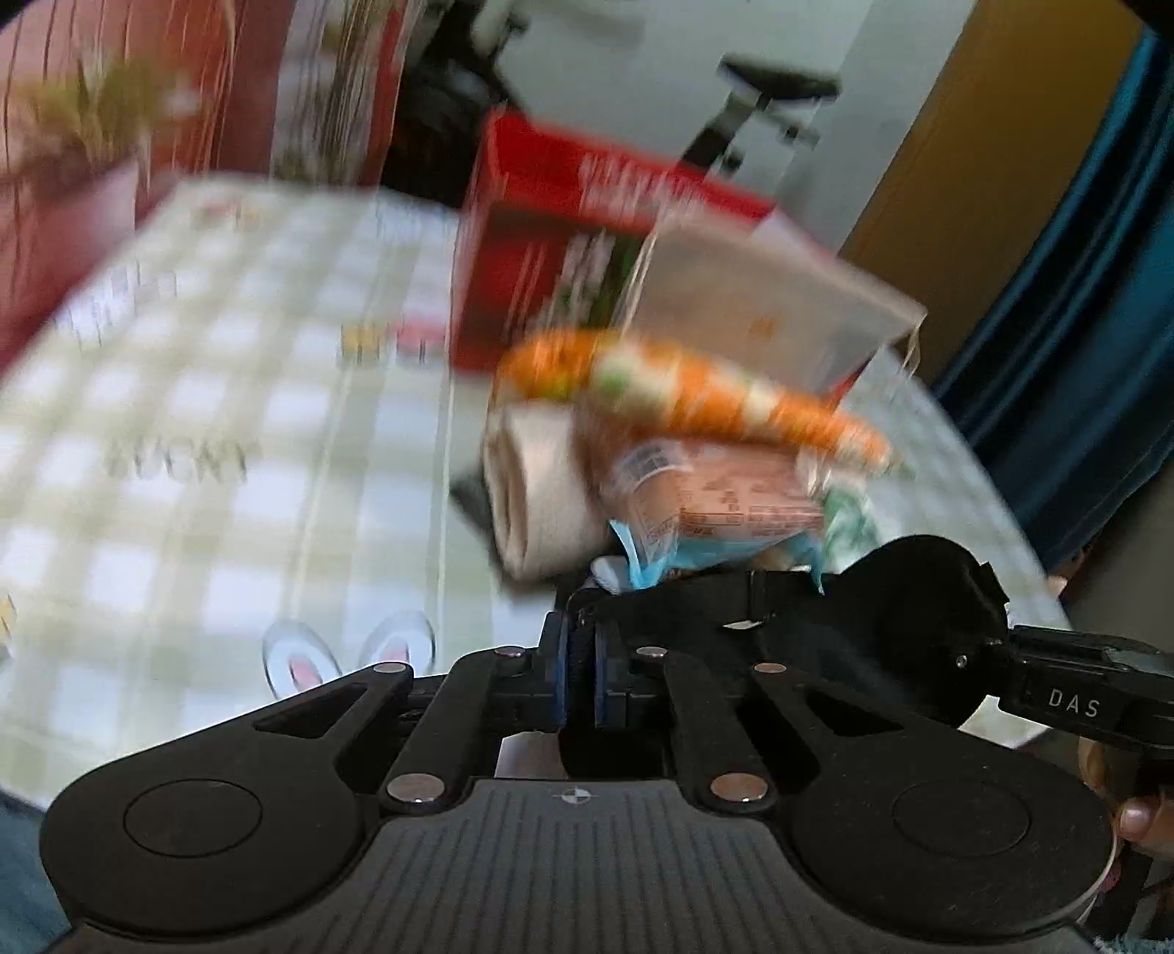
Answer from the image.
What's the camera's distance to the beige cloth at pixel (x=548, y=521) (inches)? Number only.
8.7
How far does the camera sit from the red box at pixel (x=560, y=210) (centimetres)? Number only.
25.9
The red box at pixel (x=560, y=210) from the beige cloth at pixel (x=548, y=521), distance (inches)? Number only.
6.4
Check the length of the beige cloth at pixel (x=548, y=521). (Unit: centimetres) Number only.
7.5
